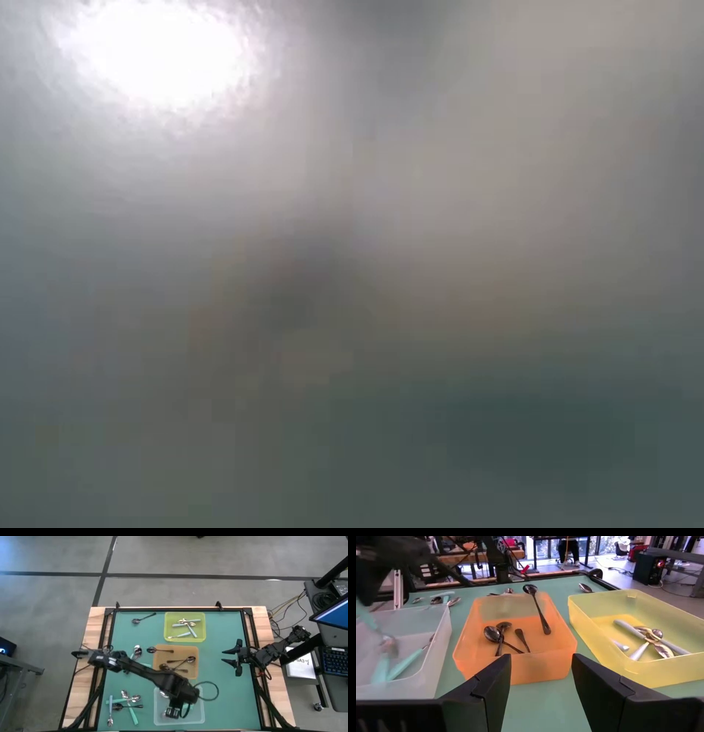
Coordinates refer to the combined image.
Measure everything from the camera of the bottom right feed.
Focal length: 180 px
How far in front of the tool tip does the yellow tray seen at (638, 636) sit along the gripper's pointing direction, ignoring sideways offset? 0.263 m
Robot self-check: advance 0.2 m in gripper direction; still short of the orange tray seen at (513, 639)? yes
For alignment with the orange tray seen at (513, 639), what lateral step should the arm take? left 0.048 m
